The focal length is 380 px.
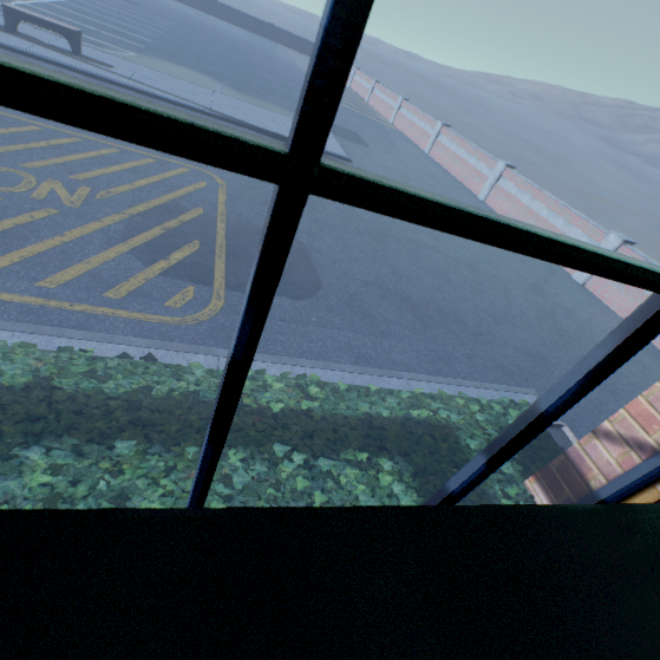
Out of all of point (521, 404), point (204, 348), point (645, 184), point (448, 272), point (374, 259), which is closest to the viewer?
point (521, 404)

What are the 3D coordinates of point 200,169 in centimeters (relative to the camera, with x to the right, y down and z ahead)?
(-277, -340, 795)

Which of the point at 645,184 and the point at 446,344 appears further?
the point at 645,184

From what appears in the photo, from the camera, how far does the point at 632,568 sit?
813mm

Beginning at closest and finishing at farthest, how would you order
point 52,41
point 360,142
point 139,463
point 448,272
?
point 139,463 → point 448,272 → point 52,41 → point 360,142

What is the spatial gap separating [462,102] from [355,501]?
282 ft

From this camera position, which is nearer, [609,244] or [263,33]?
[609,244]

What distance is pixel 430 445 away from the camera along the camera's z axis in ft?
8.49

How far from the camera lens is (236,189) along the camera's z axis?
783cm

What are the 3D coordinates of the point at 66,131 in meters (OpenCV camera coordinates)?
(-5.04, -3.78, 7.03)

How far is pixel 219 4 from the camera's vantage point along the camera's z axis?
41.4m

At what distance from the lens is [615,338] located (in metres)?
1.18

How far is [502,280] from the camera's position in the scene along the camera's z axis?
940 cm

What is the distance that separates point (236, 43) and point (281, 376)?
36.0m

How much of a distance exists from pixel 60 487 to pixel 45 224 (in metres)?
4.54

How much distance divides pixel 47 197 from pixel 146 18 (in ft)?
83.4

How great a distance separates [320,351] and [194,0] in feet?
173

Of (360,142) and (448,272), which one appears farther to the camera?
(360,142)

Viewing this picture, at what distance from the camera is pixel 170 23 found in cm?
2488

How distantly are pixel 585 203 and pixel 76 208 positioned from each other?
43534 mm

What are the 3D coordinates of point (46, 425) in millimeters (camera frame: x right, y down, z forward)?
(-1359, 459, 1737)

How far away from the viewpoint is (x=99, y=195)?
5.75m

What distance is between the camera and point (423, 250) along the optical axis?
9.01m
